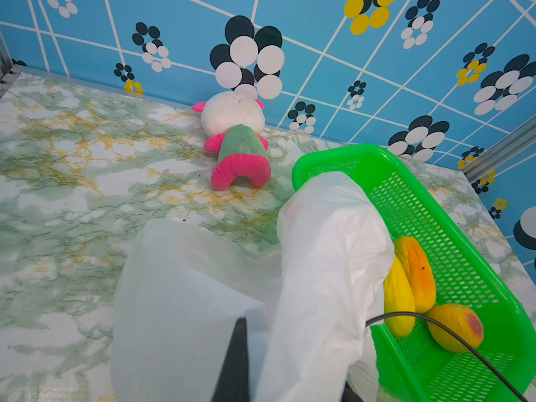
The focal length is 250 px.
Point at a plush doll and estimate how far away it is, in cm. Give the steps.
Pixel: (233, 118)
Opposite edges: (226, 91), (236, 177)
Size in the image = sqrt((236 - 226)^2 + (177 - 91)^2) = 87 px
Actual size: about 15.9 cm
Depth = focal length * actual size / size in the image = 250 * 15.9 / 87 = 45.7 cm
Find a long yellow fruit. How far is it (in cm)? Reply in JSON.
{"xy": [409, 251], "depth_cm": 44.3}
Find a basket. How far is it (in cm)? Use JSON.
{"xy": [459, 395], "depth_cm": 30.9}
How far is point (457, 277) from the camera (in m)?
0.43
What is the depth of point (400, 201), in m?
0.49
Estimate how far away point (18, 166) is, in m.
0.37
